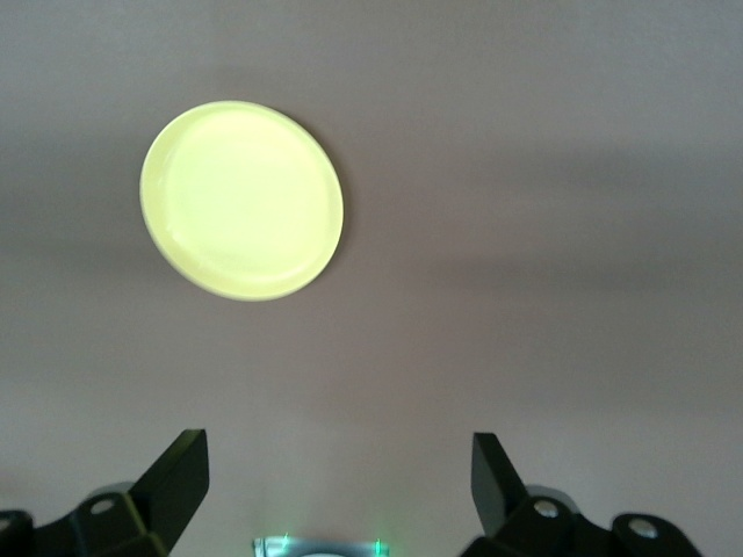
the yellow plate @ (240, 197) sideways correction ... Left: 11 cm
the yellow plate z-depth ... 42 cm
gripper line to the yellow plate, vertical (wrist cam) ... Up: 11 cm
